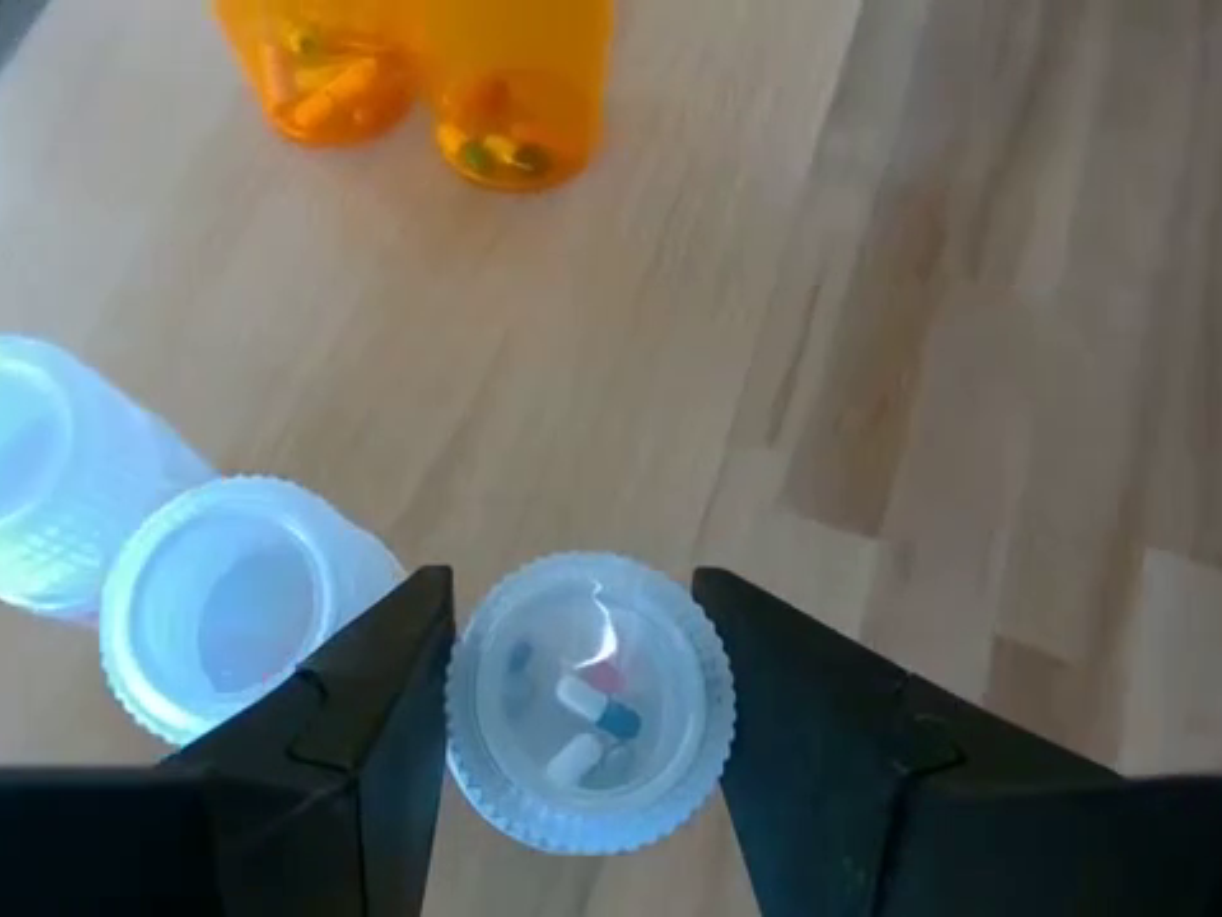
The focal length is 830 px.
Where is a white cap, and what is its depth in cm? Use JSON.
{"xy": [16, 467], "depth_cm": 10.3}
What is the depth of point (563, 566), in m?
0.093
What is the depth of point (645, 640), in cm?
9.0
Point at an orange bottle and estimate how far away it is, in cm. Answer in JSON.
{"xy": [515, 54], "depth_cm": 15.4}
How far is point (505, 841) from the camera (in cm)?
13.9
